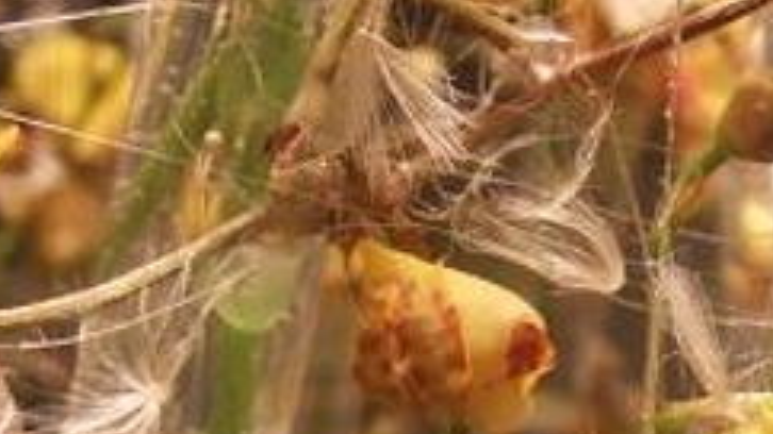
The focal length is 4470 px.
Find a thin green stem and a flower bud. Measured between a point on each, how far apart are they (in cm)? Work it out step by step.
Thin green stem: pixel (771, 400), depth ≈ 30.4 cm
Flower bud: pixel (445, 339), depth ≈ 28.1 cm
Difference across the image ≈ 2.3 cm
Depth difference = 30.4 − 28.1 = 2.3 cm
Total distance = √(difference across the image² + depth difference²) = √(2.3² + 2.3²) = 3.3 cm
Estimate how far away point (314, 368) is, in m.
0.286
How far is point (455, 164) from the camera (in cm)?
28.5
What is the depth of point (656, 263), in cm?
29.4
